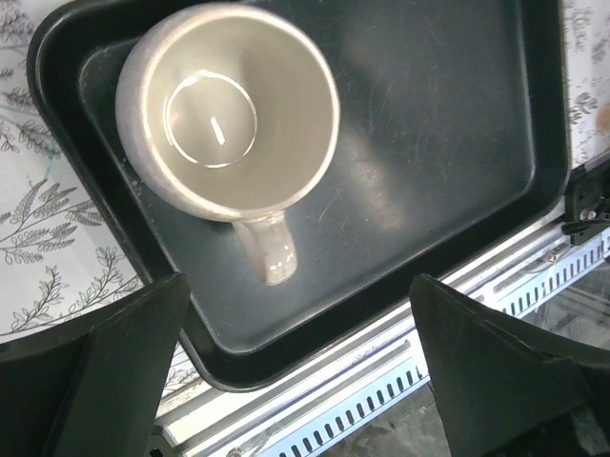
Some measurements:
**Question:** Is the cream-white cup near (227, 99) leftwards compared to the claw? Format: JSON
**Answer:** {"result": true}

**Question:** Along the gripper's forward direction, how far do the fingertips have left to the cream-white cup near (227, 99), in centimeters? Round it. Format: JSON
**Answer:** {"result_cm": 11}

